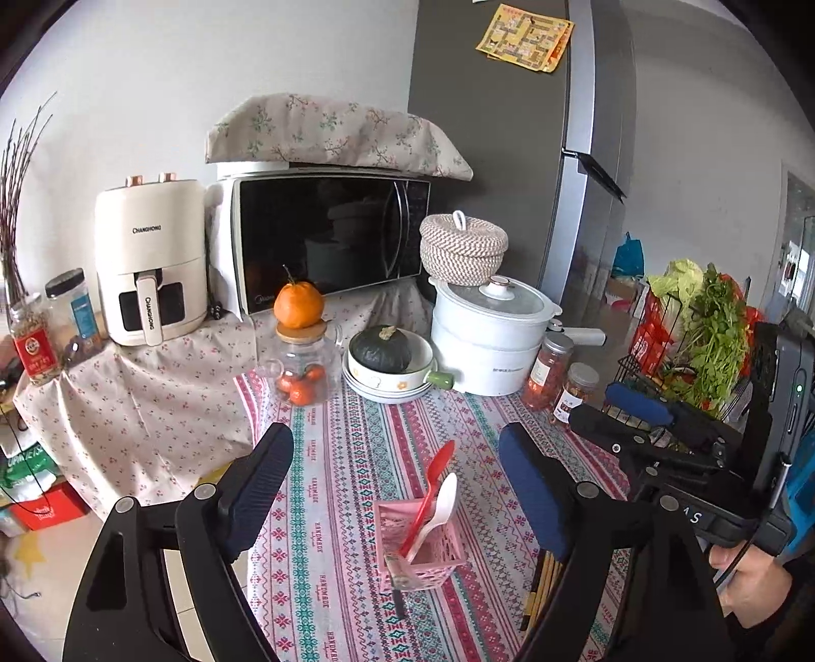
Question: how wide would u say the dark green squash is
Answer: 10.5cm

Question: How far do you reckon the dark green squash seen at (x=380, y=348) is from the pink perforated basket seen at (x=439, y=555)?
Answer: 33.9cm

Question: I'm wondering how far the white appliance seen at (x=151, y=265) is from the white pot seen at (x=488, y=329).
Answer: 59.5cm

Question: At what distance from the camera does the dark green squash appear?
Answer: 52.6cm

